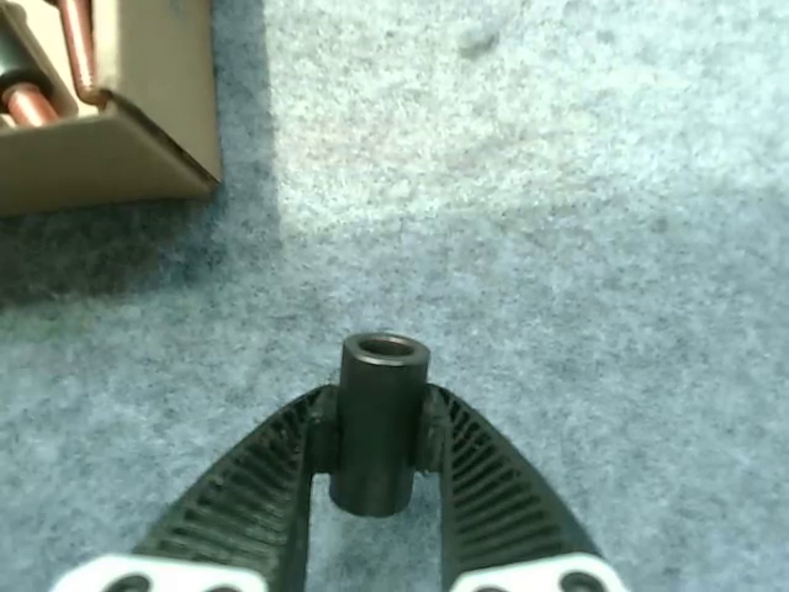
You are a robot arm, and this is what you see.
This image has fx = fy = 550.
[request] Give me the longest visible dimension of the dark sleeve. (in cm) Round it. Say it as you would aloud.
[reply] Four centimetres.
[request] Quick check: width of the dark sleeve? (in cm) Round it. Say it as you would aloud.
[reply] Two centimetres.
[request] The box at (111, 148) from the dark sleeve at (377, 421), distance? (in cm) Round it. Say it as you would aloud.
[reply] Eight centimetres.
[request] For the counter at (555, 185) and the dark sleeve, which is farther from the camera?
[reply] The counter.
